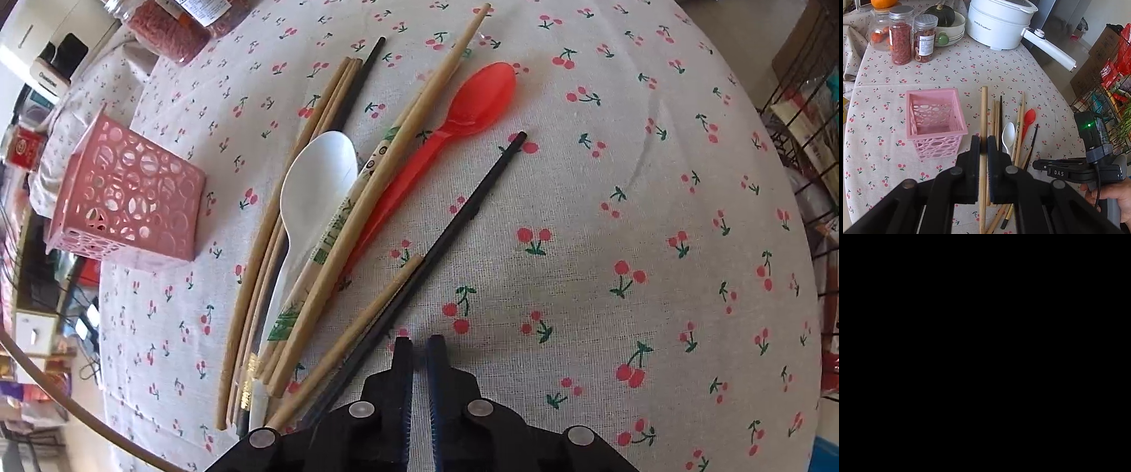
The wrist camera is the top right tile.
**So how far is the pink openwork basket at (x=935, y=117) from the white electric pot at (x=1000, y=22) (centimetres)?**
33.8

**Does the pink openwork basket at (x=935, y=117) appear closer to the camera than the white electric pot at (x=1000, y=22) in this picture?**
Yep.

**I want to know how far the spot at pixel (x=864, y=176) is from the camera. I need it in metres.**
0.187

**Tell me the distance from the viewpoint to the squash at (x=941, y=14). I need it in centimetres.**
35.2

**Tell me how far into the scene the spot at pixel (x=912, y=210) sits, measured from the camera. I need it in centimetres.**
5.6

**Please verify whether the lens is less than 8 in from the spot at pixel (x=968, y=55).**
Nope.

